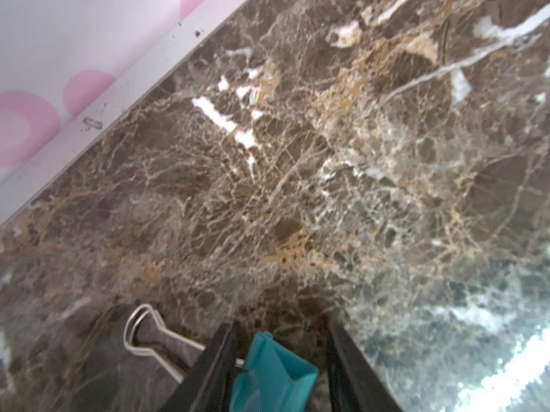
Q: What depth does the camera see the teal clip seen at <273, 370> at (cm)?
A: around 8.6 cm
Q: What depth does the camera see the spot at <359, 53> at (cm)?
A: around 11.0 cm
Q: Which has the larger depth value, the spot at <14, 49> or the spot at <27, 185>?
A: the spot at <27, 185>
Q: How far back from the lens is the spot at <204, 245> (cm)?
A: around 10.9 cm
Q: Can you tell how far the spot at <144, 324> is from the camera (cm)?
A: around 10.8 cm
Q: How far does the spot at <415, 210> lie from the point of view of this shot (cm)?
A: around 9.9 cm
